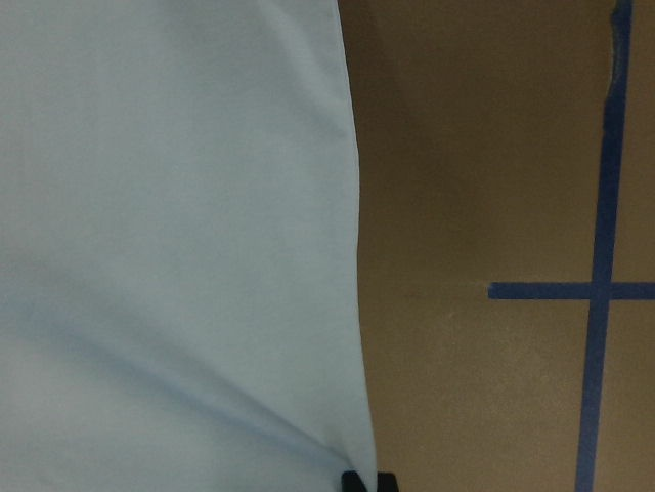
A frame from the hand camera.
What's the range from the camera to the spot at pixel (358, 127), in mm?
The estimated depth of the spot at pixel (358, 127) from the camera is 257 mm.
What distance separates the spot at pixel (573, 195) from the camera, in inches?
The spot at pixel (573, 195) appears at a camera distance of 9.6 in.
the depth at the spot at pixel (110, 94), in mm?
Measured from the camera, the spot at pixel (110, 94) is 245 mm away.
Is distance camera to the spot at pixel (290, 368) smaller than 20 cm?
No.
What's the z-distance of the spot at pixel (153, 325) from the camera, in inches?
The camera is separated from the spot at pixel (153, 325) by 10.1 in.
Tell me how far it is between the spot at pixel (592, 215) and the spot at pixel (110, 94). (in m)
The spot at pixel (110, 94) lies at a distance from the spot at pixel (592, 215) of about 0.258 m.
